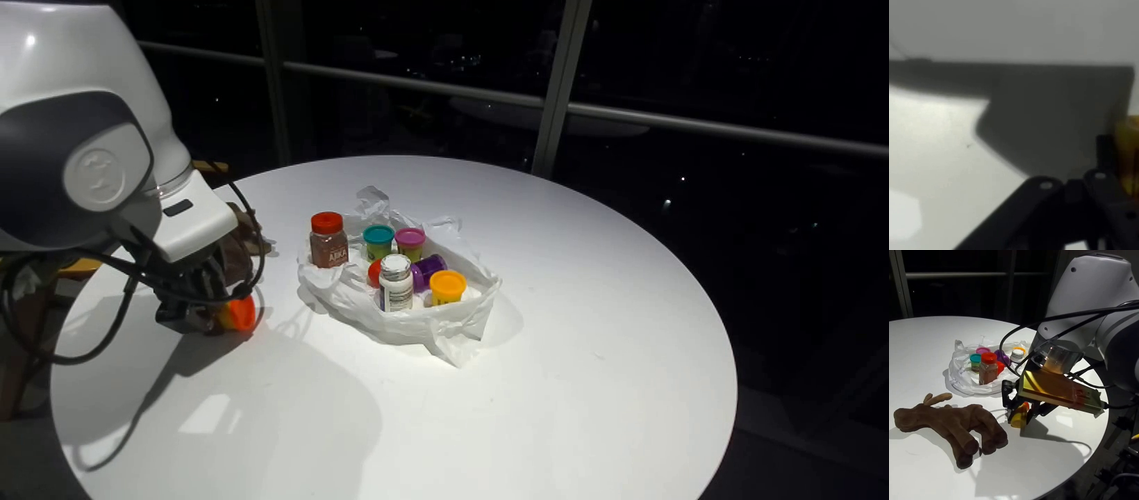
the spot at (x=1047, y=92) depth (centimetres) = 16.4
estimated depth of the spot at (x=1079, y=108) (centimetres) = 16.7
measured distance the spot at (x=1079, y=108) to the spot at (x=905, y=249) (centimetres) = 11.0
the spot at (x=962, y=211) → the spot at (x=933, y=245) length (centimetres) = 2.4
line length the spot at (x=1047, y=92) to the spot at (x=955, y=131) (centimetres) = 4.4
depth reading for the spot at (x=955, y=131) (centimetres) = 17.0
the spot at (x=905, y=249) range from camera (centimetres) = 19.4
